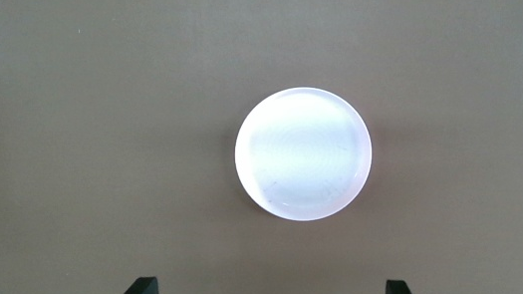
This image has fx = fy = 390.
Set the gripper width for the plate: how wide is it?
roughly 0.185 meters

